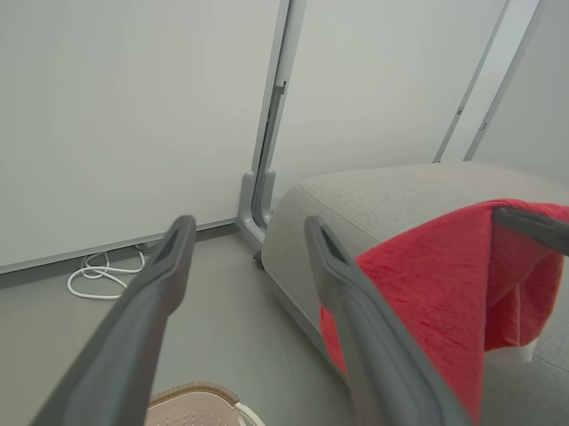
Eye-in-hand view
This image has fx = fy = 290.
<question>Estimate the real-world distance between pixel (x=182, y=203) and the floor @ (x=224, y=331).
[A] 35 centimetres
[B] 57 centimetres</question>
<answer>A</answer>
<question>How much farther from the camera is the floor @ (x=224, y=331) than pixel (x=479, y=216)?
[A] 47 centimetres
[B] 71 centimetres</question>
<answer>A</answer>
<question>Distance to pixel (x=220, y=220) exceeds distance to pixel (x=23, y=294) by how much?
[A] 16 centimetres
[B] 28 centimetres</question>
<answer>B</answer>
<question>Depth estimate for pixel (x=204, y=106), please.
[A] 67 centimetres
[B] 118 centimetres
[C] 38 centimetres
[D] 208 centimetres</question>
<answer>A</answer>
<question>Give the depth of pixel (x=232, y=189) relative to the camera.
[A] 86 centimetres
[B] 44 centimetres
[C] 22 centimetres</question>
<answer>A</answer>
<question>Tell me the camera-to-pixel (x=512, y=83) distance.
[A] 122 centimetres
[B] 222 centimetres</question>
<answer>A</answer>
